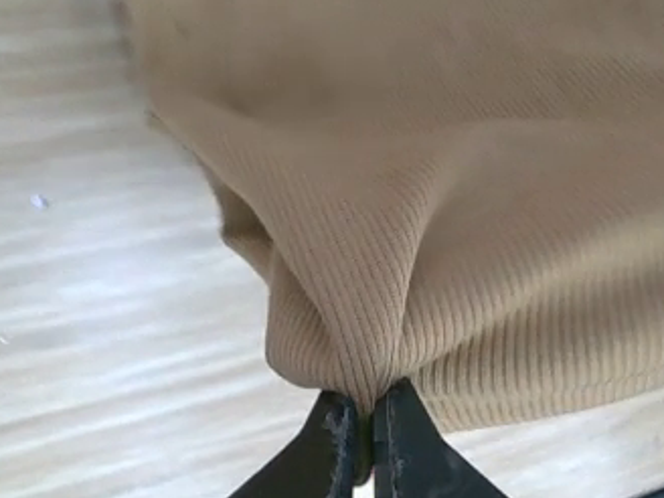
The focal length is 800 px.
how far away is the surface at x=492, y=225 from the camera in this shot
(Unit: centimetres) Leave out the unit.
15.5
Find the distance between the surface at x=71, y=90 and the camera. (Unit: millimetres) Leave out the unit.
222
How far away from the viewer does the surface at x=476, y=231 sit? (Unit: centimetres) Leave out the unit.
15.4
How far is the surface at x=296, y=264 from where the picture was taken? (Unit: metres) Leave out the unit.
0.145
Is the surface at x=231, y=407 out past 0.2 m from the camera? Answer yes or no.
Yes
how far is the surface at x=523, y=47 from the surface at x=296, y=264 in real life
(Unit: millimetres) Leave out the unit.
120
